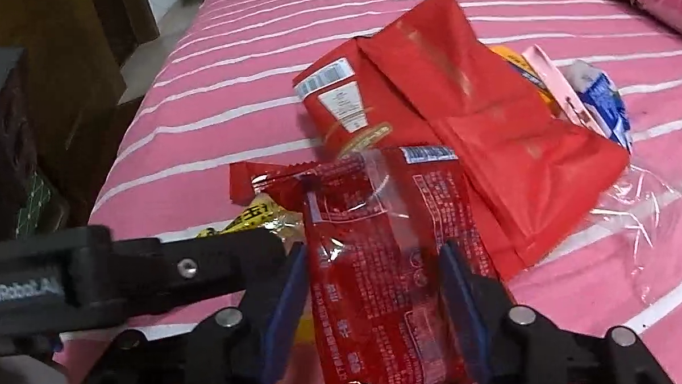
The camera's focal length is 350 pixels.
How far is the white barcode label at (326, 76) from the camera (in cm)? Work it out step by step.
Real size ~ 4.3 cm
Edge pixels: (296, 92), (350, 65)
Size in pixels = sqrt((350 - 296)**2 + (92 - 65)**2) = 60 px
Depth = focal length * real size / size in pixels = 350 * 4.3 / 60 = 25.1 cm
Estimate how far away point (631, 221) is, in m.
0.186
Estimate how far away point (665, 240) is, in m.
0.169
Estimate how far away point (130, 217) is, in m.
0.216
